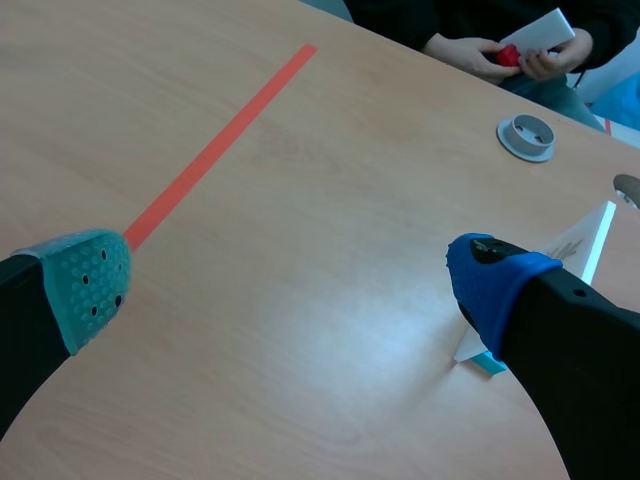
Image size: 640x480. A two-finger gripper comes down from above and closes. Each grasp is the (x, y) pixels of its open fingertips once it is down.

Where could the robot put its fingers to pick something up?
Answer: [[496, 118], [552, 155]]

